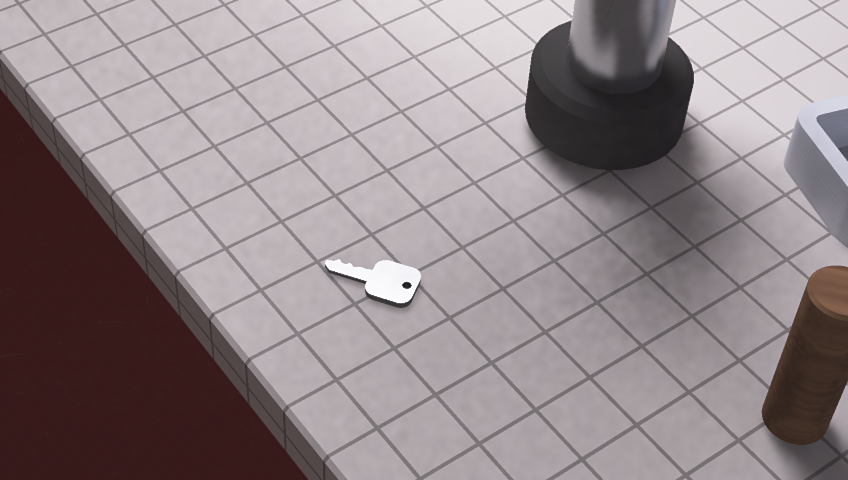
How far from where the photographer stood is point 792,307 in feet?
1.983

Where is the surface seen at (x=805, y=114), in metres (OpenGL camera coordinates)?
(0.166, 0.055, -0.642)

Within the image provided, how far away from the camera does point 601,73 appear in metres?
0.629

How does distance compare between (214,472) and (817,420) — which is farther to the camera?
(214,472)

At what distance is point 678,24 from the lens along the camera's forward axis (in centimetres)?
72.4

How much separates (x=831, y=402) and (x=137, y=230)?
28.8cm

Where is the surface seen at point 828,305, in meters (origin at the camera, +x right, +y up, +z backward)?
(0.138, -0.022, -0.505)

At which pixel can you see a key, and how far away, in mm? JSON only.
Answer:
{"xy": [382, 280], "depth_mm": 600}

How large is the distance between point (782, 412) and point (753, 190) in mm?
132

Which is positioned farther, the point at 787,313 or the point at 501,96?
the point at 501,96

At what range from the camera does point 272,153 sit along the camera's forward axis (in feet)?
2.137

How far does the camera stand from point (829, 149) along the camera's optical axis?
24.72 inches

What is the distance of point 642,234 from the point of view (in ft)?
2.061

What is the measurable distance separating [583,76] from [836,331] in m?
0.180

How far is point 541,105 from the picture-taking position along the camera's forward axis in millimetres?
645

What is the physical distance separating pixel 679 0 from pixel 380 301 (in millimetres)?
248

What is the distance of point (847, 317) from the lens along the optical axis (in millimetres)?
502
